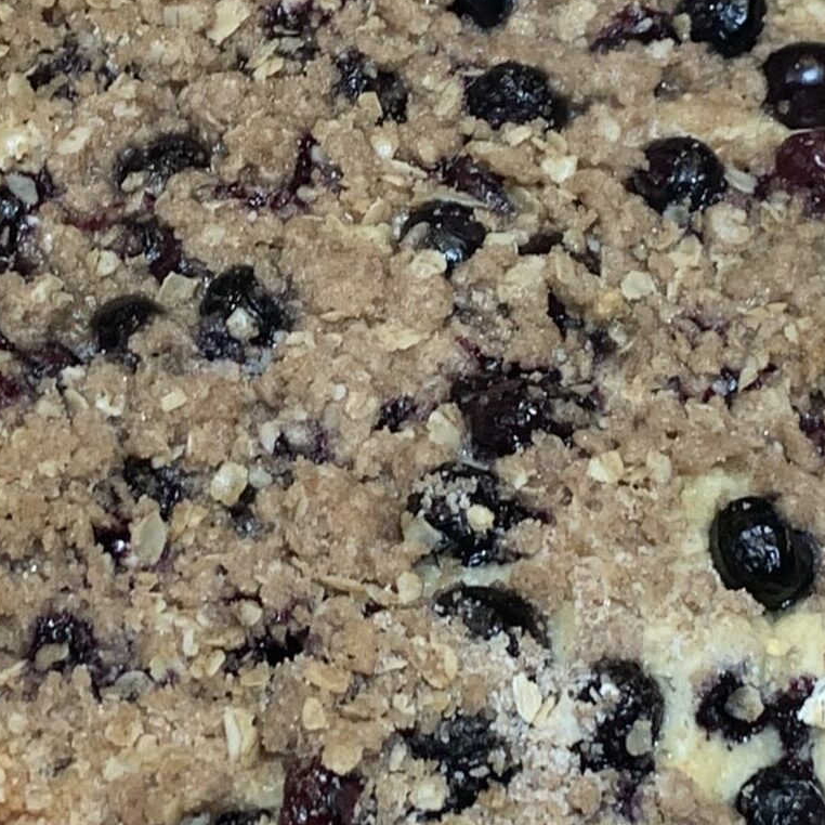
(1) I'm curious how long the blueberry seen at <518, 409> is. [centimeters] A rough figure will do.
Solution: Around 2 cm long.
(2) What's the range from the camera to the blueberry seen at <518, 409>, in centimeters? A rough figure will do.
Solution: 40 cm or so.
